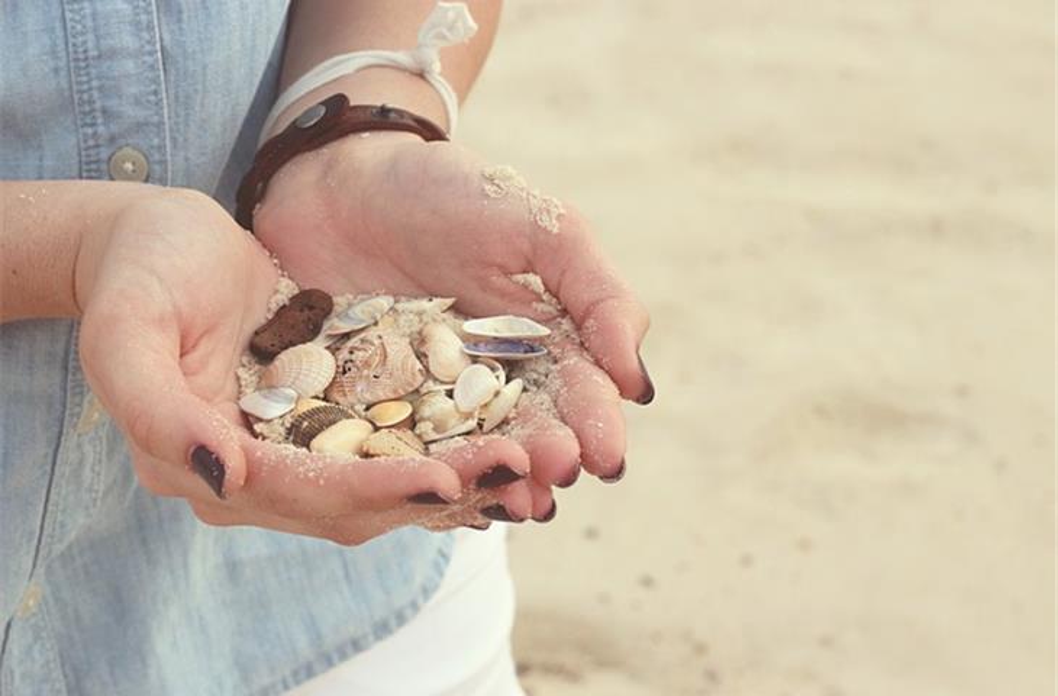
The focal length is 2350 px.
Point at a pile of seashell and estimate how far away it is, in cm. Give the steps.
Pixel: (381, 374)
Edges: (242, 380), (547, 351)
Apparent size = √((547 − 242)² + (380 − 351)²) = 306 px
True size ≈ 8.9 cm
Depth = focal length × true size ÷ apparent size = 2350 × 8.9 ÷ 306 = 68.3 cm
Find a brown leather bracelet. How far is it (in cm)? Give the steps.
Pixel: (318, 137)
Edges: (235, 195), (403, 109)
Apparent size = √((403 − 235)² + (195 − 109)²) = 189 px
True size ≈ 5.6 cm
Depth = focal length × true size ÷ apparent size = 2350 × 5.6 ÷ 189 = 69.6 cm
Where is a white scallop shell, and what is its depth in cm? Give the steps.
Pixel: (376, 369)
Edges: (328, 387), (415, 357)
Apparent size = √((415 − 328)² + (387 − 357)²) = 92 px
True size ≈ 2.7 cm
Depth = focal length × true size ÷ apparent size = 2350 × 2.7 ÷ 92 = 69.0 cm
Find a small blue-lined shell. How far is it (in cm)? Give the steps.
Pixel: (505, 350)
Edges: (463, 348), (547, 351)
Apparent size = √((547 − 463)² + (351 − 348)²) = 84 px
True size ≈ 2.4 cm
Depth = focal length × true size ÷ apparent size = 2350 × 2.4 ÷ 84 = 67.1 cm
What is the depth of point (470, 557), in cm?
74.9
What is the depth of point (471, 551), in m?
0.75
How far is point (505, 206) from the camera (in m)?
0.67
